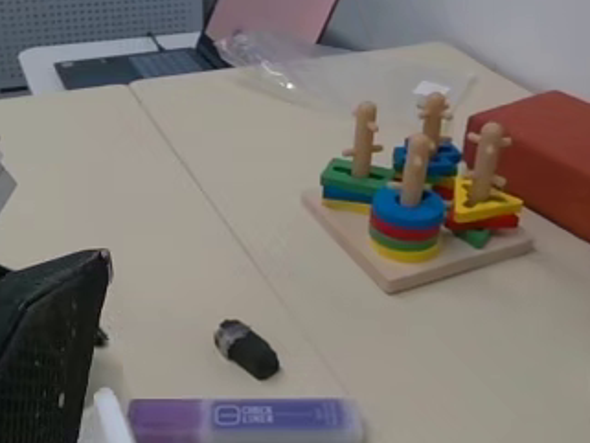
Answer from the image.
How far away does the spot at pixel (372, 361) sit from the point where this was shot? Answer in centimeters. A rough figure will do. Looks like 41 cm.
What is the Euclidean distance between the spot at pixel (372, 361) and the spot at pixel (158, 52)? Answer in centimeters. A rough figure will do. I'd say 93 cm.
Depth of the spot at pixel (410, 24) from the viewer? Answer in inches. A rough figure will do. About 37 in from the camera.
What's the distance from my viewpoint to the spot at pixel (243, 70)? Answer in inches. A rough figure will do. Depth: 30 in.
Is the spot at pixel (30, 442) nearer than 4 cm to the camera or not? no
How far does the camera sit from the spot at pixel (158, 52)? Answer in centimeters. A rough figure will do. Roughly 122 cm.
